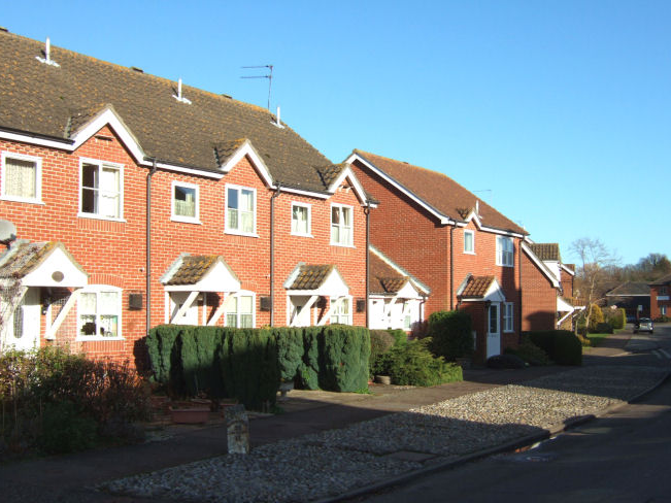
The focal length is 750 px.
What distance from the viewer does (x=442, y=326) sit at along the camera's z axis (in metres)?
29.2

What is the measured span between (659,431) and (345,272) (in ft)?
44.0

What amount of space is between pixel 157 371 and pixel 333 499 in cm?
981

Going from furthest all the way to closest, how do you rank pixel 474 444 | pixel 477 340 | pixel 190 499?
1. pixel 477 340
2. pixel 474 444
3. pixel 190 499

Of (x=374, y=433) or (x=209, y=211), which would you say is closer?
(x=374, y=433)

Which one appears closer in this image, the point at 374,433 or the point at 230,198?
the point at 374,433

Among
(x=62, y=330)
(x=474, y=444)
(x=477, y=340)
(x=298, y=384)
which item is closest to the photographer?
(x=474, y=444)

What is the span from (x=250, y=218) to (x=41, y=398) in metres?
10.1

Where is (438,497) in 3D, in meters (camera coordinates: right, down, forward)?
(1.29, 3.07, 9.37)

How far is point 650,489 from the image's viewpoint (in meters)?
9.27

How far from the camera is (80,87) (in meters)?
20.4

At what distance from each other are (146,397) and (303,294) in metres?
9.34

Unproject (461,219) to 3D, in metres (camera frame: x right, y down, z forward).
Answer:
(5.32, -1.38, 31.77)

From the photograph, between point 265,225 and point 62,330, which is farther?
point 265,225

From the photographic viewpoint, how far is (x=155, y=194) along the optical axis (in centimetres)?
1954

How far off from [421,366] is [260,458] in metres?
12.0

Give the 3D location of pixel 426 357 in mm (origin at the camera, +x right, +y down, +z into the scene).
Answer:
(2790, 3249, 23080)

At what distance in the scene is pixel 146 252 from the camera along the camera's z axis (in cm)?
1912

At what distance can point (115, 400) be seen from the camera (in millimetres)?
13380

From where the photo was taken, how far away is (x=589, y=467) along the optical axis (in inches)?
430

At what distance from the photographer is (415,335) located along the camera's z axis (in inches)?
1198

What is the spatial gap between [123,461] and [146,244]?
349 inches

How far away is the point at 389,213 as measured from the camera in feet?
108
